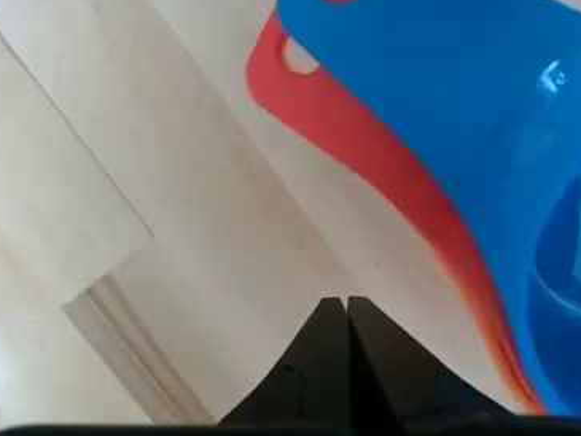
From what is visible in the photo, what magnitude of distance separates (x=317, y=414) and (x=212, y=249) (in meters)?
0.109

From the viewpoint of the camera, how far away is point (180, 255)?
16.6 centimetres

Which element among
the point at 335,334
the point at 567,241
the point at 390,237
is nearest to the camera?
the point at 335,334

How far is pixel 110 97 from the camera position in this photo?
16.0cm

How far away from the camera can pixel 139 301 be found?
0.559ft

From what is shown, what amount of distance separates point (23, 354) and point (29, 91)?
0.090 m

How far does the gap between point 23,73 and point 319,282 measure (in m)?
0.114

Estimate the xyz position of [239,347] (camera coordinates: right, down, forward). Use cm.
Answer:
(-1.7, 4.3, 16.8)

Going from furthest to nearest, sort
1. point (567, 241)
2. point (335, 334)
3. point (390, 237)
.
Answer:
point (390, 237)
point (567, 241)
point (335, 334)

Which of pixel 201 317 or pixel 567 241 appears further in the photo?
pixel 201 317

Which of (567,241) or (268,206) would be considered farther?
(268,206)

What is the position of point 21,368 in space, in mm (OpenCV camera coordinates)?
(-96, 53, 180)

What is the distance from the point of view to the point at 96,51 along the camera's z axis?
15.9 cm

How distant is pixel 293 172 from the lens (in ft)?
0.515

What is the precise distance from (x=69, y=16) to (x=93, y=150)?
0.041 metres

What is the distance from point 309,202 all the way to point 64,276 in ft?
0.284

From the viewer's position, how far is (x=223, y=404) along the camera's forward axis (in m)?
0.173

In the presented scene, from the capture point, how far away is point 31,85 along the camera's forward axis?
0.534 feet

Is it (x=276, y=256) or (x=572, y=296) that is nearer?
(x=572, y=296)

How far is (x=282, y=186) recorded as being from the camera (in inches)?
6.23

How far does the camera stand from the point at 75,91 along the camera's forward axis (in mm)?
161

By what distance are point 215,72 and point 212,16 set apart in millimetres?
16

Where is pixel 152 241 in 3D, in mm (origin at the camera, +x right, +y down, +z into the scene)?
(-45, 8, 166)
